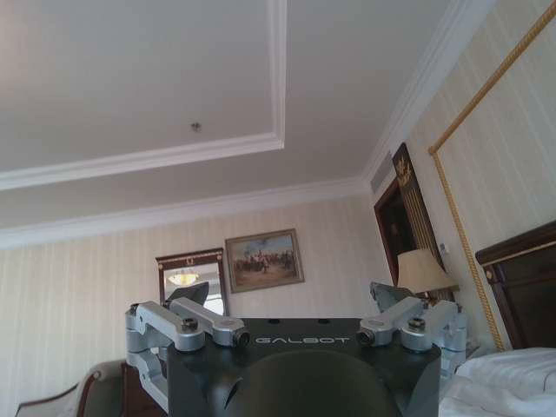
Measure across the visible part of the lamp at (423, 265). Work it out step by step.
True size ≈ 30.5 cm
Edge pixels: (420, 249), (428, 291)
Size in pixels = √((428 − 420)² + (291 − 249)²) = 43 px
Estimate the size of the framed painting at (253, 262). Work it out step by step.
True size ≈ 77.6 cm
Edge pixels: (229, 266), (299, 255)
Size in pixels = √((299 − 229)² + (266 − 255)²) = 71 px
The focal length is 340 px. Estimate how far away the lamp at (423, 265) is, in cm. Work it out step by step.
Distance = focal length × true size / size in pixels = 340 × 30.5 / 43 = 241.2 cm
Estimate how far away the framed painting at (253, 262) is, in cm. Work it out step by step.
Distance = focal length × true size / size in pixels = 340 × 77.6 / 71 = 371.6 cm
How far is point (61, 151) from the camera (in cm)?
280.9
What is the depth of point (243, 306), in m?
3.577
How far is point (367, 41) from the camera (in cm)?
206.4
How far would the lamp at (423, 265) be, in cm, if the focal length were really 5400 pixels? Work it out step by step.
Distance = focal length × true size / size in pixels = 5400 × 30.5 / 43 = 3830.2 cm
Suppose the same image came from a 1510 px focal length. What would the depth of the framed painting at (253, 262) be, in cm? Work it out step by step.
Distance = focal length × true size / size in pixels = 1510 × 77.6 / 71 = 1650.4 cm
